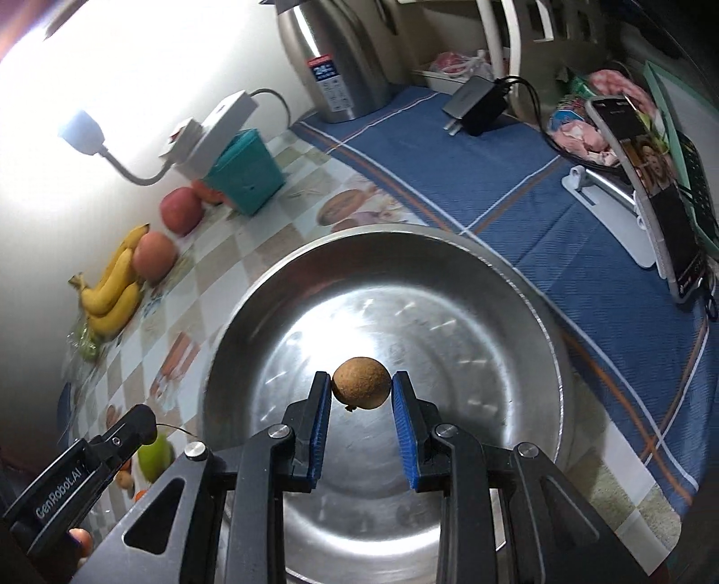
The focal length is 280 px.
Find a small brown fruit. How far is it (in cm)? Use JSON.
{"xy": [360, 382], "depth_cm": 11.4}
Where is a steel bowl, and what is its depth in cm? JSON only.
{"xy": [423, 301], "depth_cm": 18.1}
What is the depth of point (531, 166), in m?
0.200
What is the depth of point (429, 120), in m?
0.281
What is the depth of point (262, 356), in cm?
20.3
